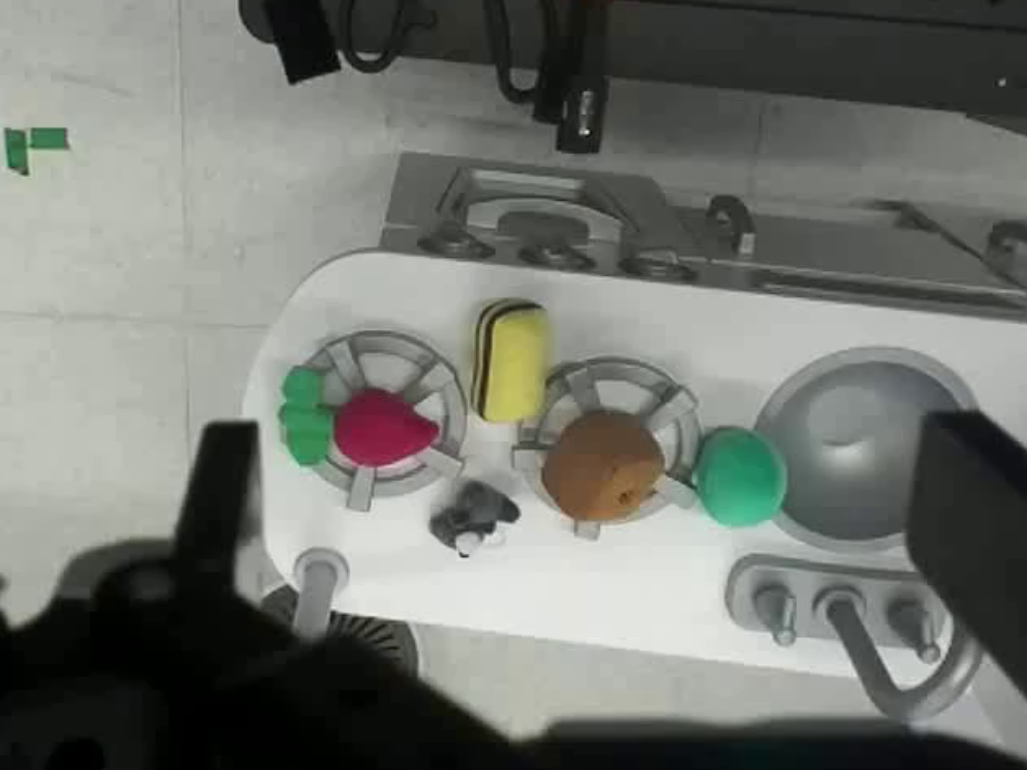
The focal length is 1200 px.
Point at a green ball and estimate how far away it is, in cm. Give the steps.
Pixel: (738, 478)
Endpoints: (740, 429), (740, 525)
Size in the image = 525 - 429 = 96 px
Actual size ≈ 7.1 cm
Distance = focal length * actual size / size in the image = 1200 * 7.1 / 96 = 88.8 cm
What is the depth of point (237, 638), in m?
0.104
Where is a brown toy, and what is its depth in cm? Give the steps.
Pixel: (607, 465)
Endpoints: (558, 504), (647, 429)
Size in the image = sqrt((647 - 558)^2 + (504 - 429)^2) = 116 px
Actual size ≈ 8.4 cm
Distance = focal length * actual size / size in the image = 1200 * 8.4 / 116 = 86.9 cm
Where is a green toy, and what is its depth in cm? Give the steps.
Pixel: (308, 420)
Endpoints: (305, 367), (305, 466)
Size in the image = 466 - 367 = 99 px
Actual size ≈ 7.4 cm
Distance = focal length * actual size / size in the image = 1200 * 7.4 / 99 = 89.7 cm
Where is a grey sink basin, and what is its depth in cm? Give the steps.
Pixel: (839, 420)
Endpoints: (796, 537), (900, 350)
Size in the image = sqrt((900 - 796)^2 + (537 - 350)^2) = 214 px
Actual size ≈ 16.6 cm
Distance = focal length * actual size / size in the image = 1200 * 16.6 / 214 = 93.1 cm
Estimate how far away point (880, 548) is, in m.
0.920
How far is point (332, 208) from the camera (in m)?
1.340
